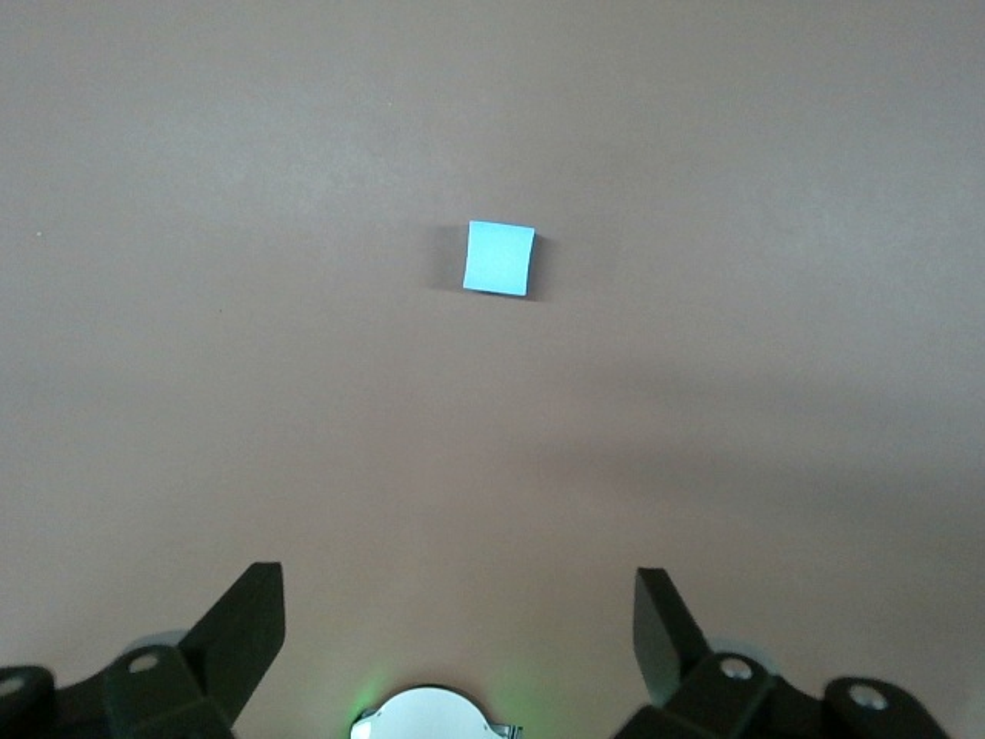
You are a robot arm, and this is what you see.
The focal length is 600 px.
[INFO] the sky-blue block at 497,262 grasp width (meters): 0.06
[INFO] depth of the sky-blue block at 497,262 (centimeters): 55
